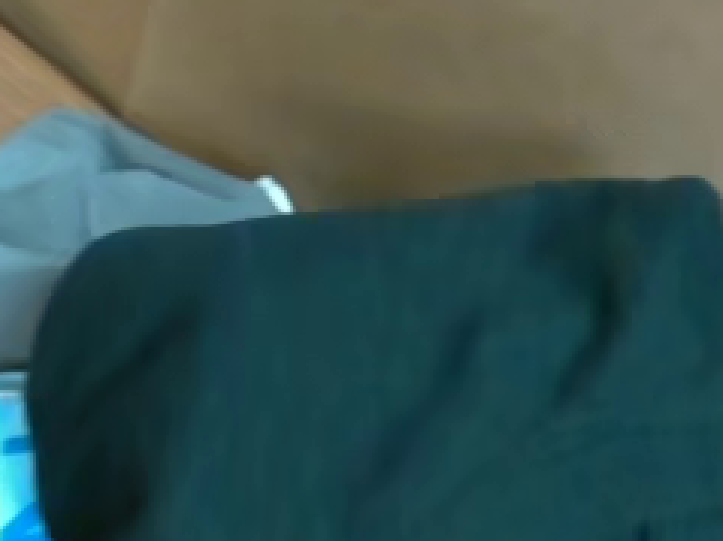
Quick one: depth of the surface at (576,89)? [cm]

30.9 cm.

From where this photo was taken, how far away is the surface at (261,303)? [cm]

22.2 cm.

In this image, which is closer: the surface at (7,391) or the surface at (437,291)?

The surface at (437,291).

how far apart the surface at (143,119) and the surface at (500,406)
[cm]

26.8 cm.

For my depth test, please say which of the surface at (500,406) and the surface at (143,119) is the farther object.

The surface at (143,119).

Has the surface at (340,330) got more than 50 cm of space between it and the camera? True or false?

False.

